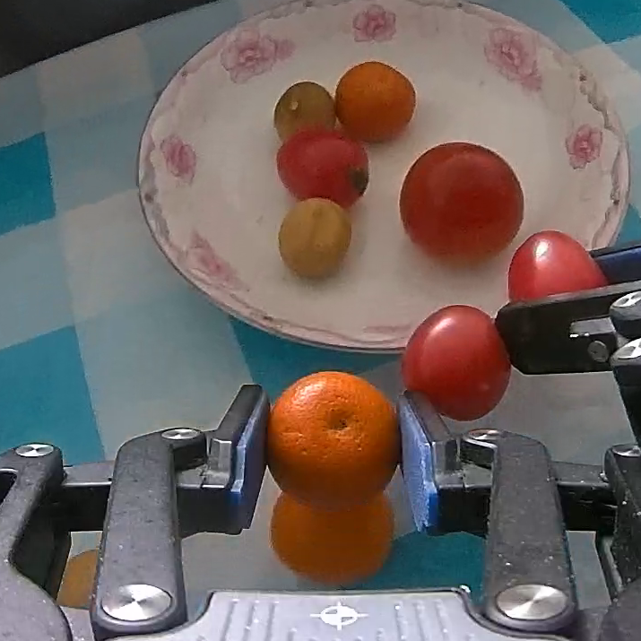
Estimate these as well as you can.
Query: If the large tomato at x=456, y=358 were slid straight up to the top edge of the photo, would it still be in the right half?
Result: Yes.
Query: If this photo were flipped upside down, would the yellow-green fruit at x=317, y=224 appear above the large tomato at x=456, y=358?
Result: No.
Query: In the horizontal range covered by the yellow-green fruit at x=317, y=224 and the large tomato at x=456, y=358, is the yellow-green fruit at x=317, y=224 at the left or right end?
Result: Left.
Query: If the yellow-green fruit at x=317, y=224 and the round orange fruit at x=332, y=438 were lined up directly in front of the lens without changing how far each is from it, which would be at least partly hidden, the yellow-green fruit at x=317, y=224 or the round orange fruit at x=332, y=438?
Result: The yellow-green fruit.
